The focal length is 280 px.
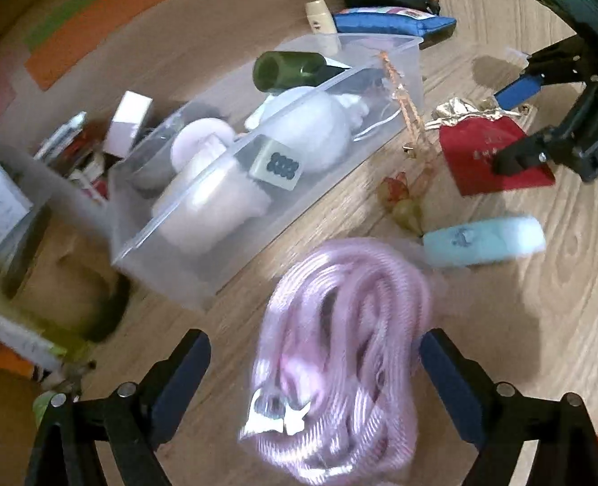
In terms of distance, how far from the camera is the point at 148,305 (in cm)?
20.5

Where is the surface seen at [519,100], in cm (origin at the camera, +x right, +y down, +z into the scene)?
(18.1, -12.5, 15.4)

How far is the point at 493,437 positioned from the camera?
4.2cm

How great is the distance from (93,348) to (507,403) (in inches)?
12.43

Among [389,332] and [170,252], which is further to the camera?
[170,252]

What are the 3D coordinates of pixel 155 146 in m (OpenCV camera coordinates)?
(-0.144, -0.097, 0.239)

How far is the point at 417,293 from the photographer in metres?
0.113

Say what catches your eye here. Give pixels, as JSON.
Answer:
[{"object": "pink coiled cord", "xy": [342, 361]}, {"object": "wooden desk", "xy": [563, 306]}]

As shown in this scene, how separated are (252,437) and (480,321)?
0.399 ft

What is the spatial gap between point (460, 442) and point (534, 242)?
0.107m

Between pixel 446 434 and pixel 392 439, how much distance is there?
0.031m

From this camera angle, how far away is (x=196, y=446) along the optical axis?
0.411 ft

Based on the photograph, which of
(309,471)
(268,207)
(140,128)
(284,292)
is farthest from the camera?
(140,128)

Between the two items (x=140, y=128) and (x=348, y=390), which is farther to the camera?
(x=140, y=128)

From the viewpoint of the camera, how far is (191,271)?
0.156 m

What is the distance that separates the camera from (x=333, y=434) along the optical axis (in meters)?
0.091

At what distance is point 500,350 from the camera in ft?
0.323

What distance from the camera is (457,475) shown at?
0.241 ft
